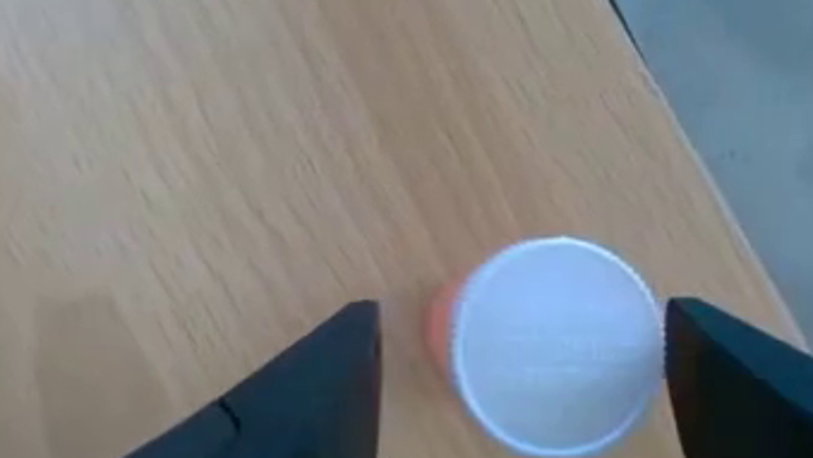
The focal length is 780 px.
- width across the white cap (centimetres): 2.7
